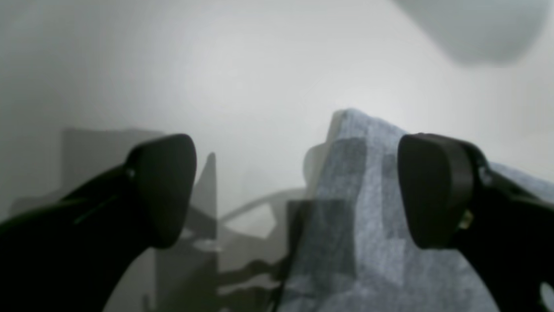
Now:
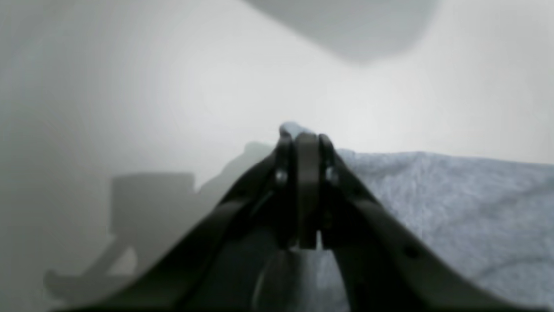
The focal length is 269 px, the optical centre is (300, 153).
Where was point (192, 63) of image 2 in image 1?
[290, 10]
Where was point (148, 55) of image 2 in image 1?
out of view
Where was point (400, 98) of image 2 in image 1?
[498, 101]
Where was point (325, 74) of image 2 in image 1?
[430, 58]
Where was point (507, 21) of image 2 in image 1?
out of view
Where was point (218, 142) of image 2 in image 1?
[299, 105]
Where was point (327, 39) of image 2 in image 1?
[441, 20]
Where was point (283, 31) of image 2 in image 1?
[397, 0]
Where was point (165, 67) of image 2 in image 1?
[259, 7]
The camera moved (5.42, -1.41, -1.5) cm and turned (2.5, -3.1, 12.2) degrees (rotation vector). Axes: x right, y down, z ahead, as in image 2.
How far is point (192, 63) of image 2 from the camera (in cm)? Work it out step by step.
Same point in image 1: (290, 10)
Lens distortion: small
With the camera's turn undone = (290, 10) rotated by (-2.5, 3.1, -12.2) degrees = (276, 29)
Shift in x = 276 - 192 = 84 px
Pixels from centre = 276 - 300 = -24 px
Depth = (focal length × move right - pixels from centre × move ahead) / shift = (269 × 5.42 - (-24) × (-1.5)) / 84 = (1457.98 - 36) / 84 = 1421.98 / 84 = 16.9 cm
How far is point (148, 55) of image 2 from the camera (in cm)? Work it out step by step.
Same point in image 1: out of view, so can't triangulate
Estimated depth ≈ 16.8 cm
